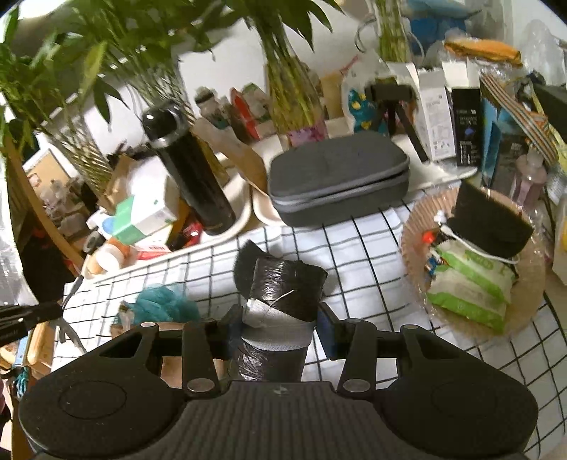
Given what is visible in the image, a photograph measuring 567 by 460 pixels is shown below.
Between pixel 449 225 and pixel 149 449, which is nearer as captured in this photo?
pixel 149 449

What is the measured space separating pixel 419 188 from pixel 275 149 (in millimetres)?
339

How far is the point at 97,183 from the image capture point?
0.519 m

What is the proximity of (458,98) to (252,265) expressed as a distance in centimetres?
40.2

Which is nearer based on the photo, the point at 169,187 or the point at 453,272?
the point at 453,272

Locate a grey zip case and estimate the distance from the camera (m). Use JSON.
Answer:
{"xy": [336, 177], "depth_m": 0.346}

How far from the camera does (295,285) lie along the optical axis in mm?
128

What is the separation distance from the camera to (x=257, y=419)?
0.046m

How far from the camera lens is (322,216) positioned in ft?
1.218

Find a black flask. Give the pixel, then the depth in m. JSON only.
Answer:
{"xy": [191, 177], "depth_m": 0.377}

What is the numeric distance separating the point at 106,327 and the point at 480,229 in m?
0.618

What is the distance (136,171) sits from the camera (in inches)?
22.24

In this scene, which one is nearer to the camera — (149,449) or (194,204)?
(149,449)

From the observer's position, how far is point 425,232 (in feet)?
1.077

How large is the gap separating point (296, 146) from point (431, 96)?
0.256m

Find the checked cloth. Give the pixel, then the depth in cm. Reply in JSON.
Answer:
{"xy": [354, 247], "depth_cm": 36.6}

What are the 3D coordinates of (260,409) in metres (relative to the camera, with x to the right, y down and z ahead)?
(-0.004, 0.035, 0.050)

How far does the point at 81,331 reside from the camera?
0.409 meters

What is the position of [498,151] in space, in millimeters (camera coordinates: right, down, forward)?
(330, -145, 283)

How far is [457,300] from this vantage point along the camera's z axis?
9.56 inches

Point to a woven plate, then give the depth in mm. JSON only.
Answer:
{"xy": [410, 247], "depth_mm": 316}
